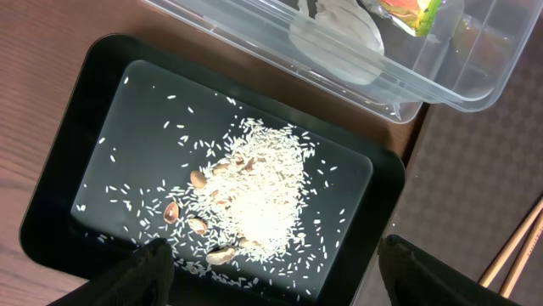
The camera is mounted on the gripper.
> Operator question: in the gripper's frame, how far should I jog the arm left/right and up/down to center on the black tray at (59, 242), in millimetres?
Move 184 mm left and 100 mm down.
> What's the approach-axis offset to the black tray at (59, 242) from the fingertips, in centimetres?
10.6 cm in the pointing direction.
